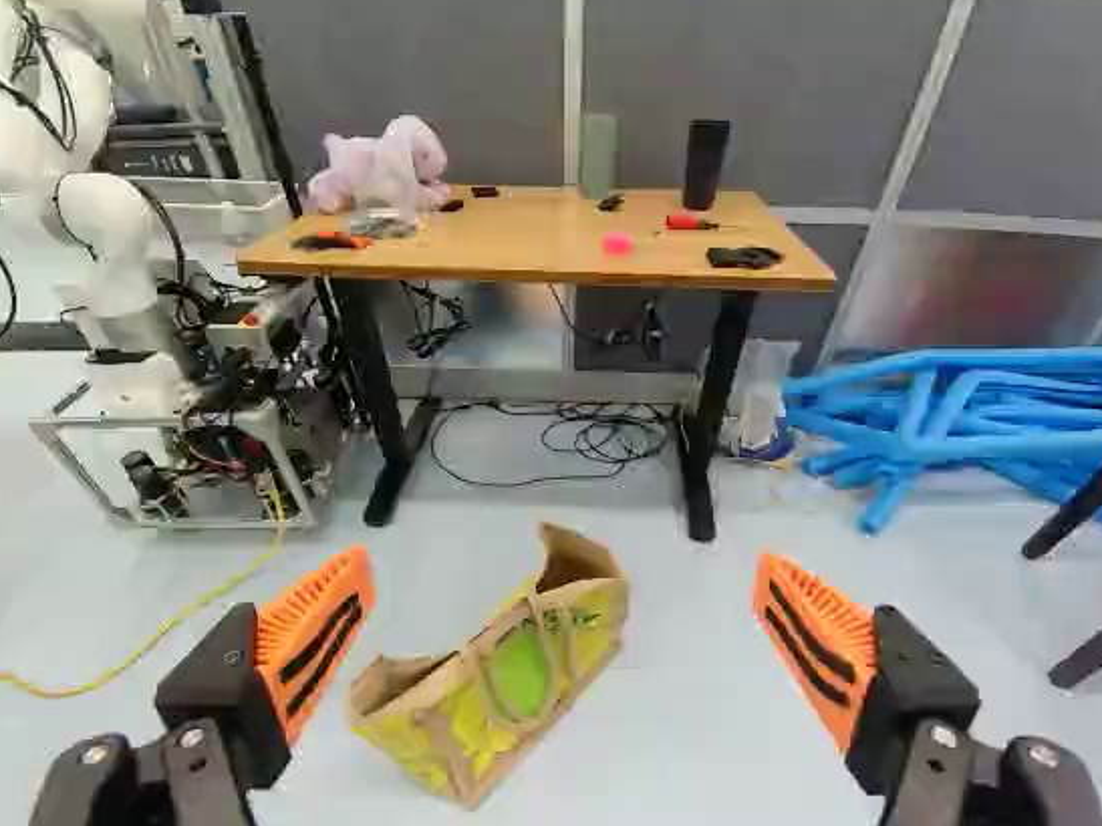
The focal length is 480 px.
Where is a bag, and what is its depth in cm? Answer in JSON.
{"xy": [456, 718], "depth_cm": 76.4}
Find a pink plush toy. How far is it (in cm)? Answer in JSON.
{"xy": [393, 170], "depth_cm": 98.7}
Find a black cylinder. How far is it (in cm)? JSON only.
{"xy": [708, 133], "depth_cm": 102.9}
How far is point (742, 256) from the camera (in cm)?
87.0
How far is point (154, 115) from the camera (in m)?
2.66
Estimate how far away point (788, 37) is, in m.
1.12
